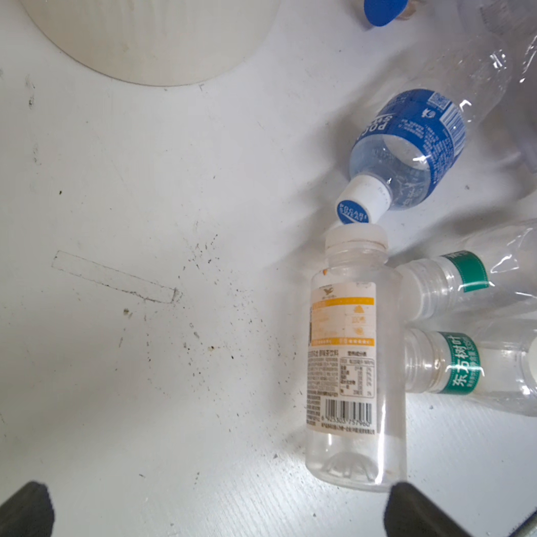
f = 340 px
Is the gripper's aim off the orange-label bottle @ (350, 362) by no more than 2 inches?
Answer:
No.
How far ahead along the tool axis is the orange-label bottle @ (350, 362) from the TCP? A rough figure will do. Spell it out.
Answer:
Four inches.
